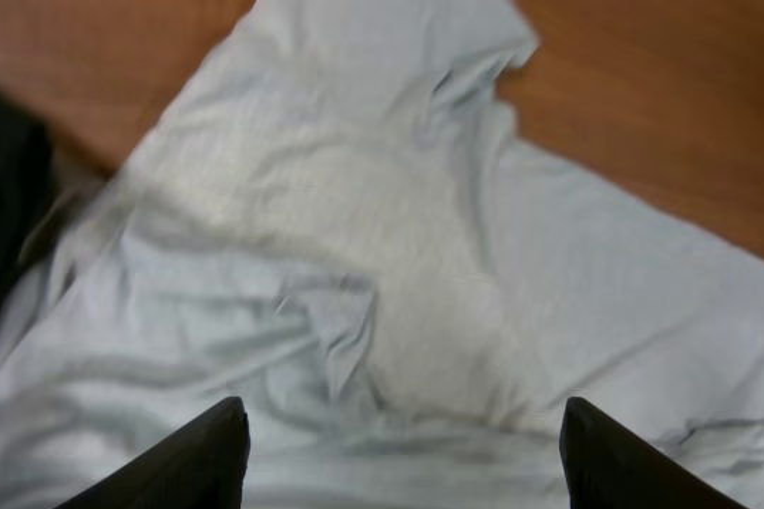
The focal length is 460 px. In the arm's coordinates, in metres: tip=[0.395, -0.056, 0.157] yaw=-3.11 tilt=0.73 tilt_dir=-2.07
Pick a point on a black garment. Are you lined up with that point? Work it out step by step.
Black garment: at (2, 148)
Spot straight below the gripper: (278, 364)
Gap right in the image: about -0.104 m
Gap up in the image: about 0.076 m
Image right, in the arm's axes = (cos(yaw), sin(yaw)) = (cos(-3.11), sin(-3.11)) = (-1.000, -0.032)
Image up, in the arm's axes = (-sin(yaw), cos(yaw)) = (0.032, -1.000)
Move = gap right * image right + gap up * image up = -0.104 * (-1.000, -0.032) + 0.076 * (0.032, -1.000) = (0.106, -0.073) m
Goal = tip + move = (0.395, -0.056) + (0.106, -0.073) = (0.501, -0.129) m
Distance to move = sqrt(0.106^2 + (-0.073)^2) = 0.129 m
Lined up (within 0.02 m)? 0.129 >= 0.02, so no
